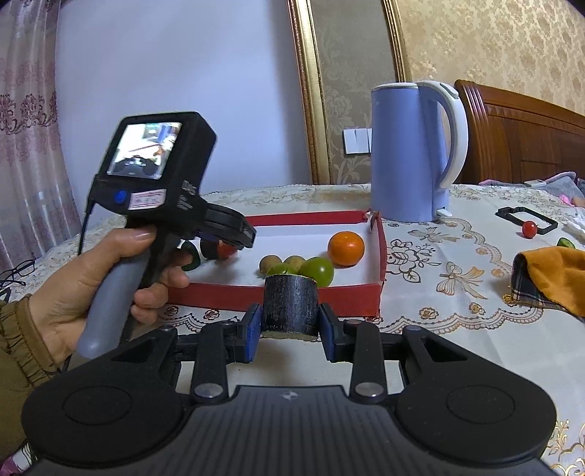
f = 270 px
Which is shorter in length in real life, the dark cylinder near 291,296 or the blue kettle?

The dark cylinder

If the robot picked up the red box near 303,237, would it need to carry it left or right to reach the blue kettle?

Right

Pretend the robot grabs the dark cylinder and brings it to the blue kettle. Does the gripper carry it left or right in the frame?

Right

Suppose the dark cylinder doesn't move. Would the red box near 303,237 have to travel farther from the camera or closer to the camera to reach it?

Closer

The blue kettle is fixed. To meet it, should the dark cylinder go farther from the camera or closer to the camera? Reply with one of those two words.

Farther

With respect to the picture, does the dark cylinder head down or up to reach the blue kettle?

Up

